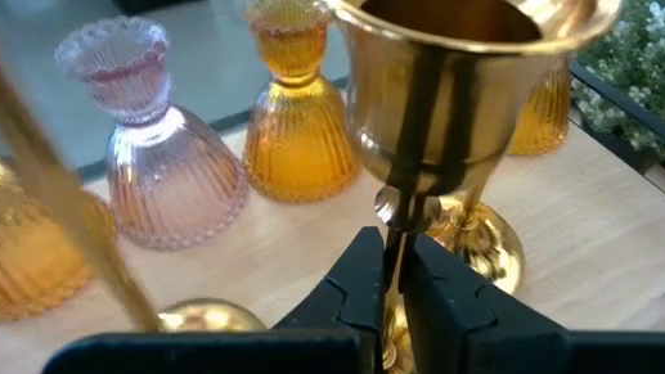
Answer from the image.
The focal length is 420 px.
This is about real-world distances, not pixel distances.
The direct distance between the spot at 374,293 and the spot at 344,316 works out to 9 millimeters.
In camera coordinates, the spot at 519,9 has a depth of 81 millimeters.
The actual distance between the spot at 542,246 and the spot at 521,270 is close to 25 millimeters.
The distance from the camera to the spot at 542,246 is 202 millimeters.
